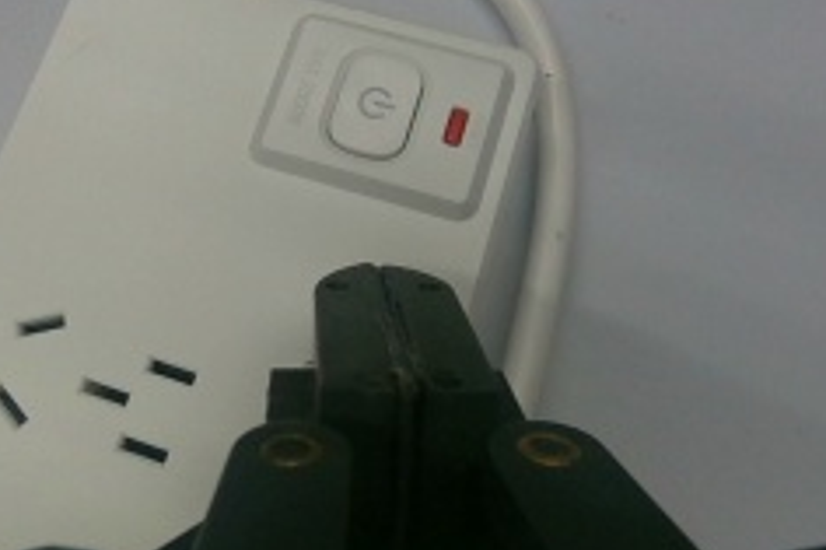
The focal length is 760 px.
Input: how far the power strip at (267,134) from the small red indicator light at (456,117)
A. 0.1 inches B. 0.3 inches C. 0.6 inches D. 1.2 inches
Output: D.
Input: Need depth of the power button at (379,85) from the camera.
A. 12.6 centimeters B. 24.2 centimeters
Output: A.
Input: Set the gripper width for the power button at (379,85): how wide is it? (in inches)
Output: 0.5 inches
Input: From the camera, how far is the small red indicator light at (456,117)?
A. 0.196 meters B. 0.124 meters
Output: B.
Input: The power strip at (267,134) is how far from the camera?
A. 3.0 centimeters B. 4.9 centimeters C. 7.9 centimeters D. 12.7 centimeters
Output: D.
